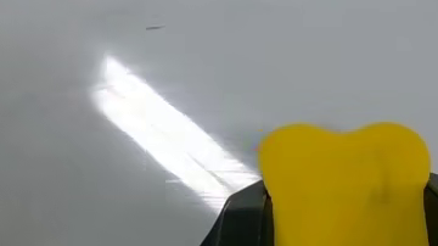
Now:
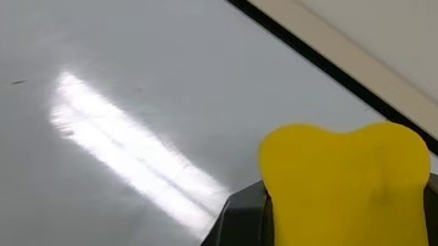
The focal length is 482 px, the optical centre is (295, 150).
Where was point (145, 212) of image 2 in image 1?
hidden
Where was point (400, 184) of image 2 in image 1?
moved
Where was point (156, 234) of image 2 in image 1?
hidden
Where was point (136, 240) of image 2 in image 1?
hidden
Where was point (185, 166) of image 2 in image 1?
hidden
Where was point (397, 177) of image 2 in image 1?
moved
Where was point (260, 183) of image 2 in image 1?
on the gripper
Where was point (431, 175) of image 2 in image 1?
on the gripper
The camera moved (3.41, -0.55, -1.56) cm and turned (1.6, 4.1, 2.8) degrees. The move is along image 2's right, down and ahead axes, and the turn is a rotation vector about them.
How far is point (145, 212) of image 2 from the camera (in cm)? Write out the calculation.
Match in image 1: hidden, so can't triangulate
Depth by eye ~ 13.6 cm
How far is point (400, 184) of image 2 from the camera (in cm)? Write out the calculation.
Match in image 1: it moved, so can't triangulate
Depth by eye ~ 9.1 cm
